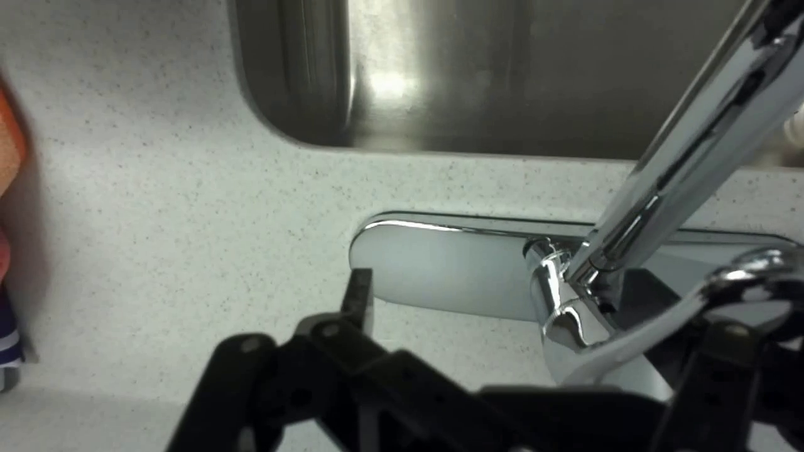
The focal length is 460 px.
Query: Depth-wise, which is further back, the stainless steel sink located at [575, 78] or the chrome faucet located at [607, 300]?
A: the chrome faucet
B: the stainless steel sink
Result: B
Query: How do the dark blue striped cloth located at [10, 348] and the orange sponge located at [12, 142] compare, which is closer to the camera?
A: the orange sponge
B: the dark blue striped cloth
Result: A
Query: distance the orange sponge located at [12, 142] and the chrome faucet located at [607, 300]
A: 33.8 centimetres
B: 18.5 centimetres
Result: A
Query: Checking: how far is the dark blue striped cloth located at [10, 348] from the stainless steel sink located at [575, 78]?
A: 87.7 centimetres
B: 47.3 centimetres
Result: B
